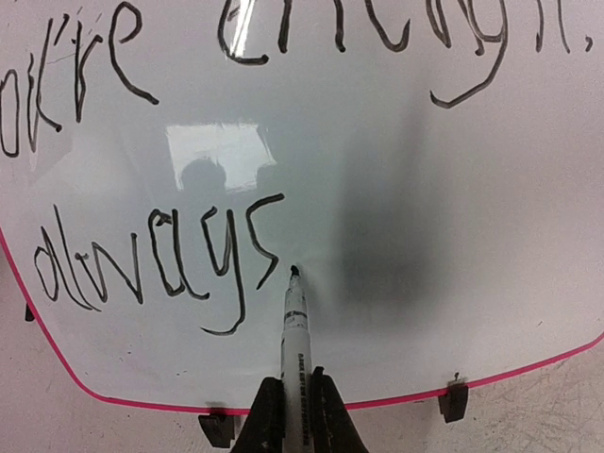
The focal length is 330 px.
farther item, pixel (57,309) vs pixel (229,103) = Pixel (57,309).
camera range to the white marker at pixel (295,330) = 0.106 m.
pixel (293,226) depth from viewpoint = 0.138 m.
pixel (280,327) observed depth = 0.159 m.
